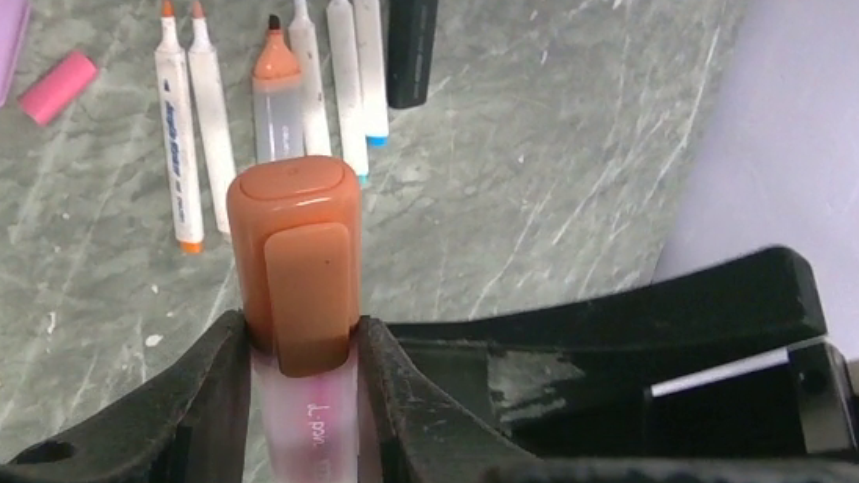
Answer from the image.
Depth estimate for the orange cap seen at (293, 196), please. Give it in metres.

0.112

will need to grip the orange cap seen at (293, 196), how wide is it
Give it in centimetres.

2.2

